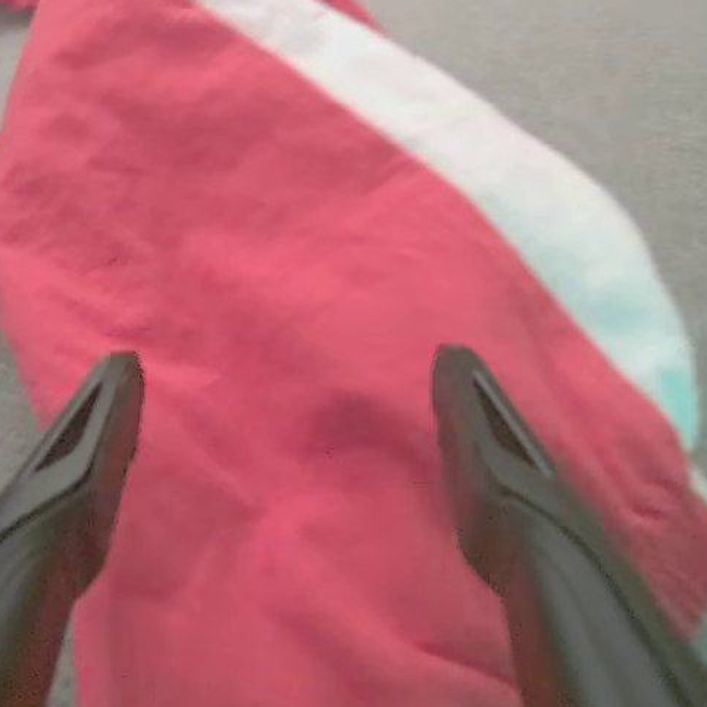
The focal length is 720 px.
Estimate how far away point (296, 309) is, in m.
0.125
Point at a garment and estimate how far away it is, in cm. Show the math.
Location: (271, 216)
Edges: (28, 393), (626, 216)
Span in the image = √((626 - 28)² + (393 - 216)²) = 624 px
Actual span ≈ 11.2 cm
Depth = focal length · actual span / span in the image = 720 · 11.2 / 624 = 12.9 cm
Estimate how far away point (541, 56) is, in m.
0.280
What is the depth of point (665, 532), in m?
0.106
